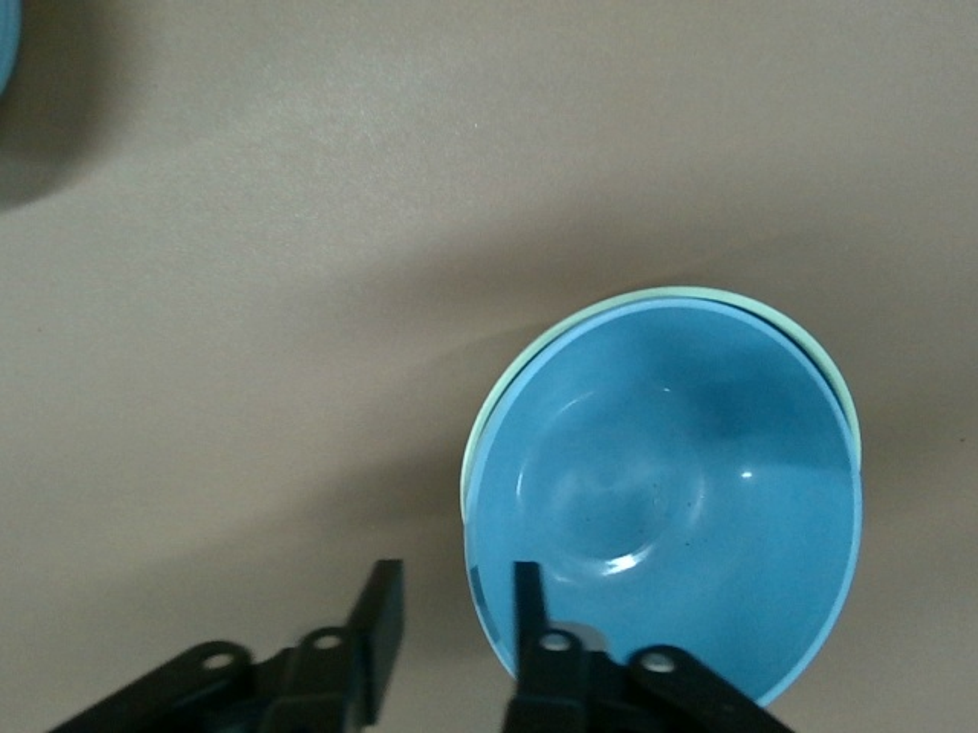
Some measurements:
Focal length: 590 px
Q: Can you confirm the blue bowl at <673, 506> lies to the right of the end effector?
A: Yes.
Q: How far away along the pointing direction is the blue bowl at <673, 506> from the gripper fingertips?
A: Around 0.078 meters.
